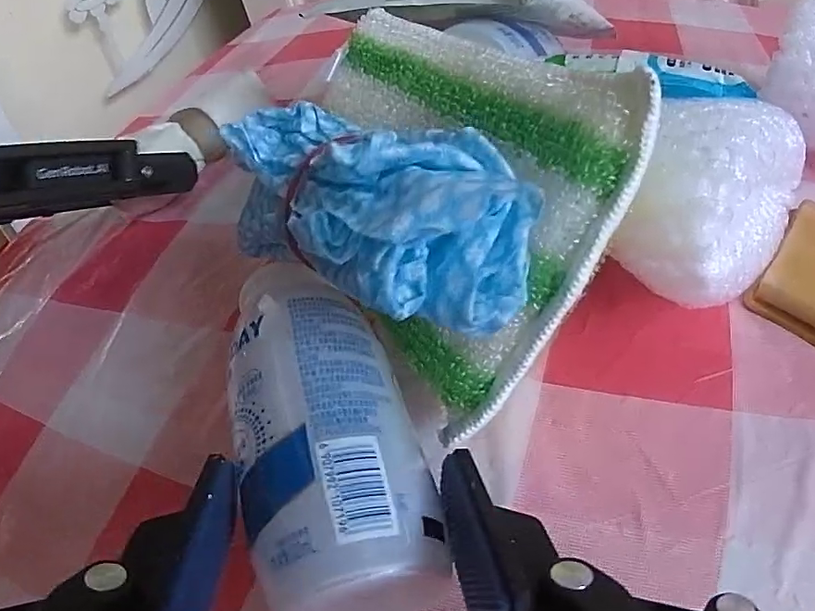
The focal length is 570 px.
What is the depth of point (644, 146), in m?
0.098
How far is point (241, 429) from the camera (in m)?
0.121
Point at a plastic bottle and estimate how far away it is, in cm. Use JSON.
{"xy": [344, 519], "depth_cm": 9.6}
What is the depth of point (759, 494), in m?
0.107
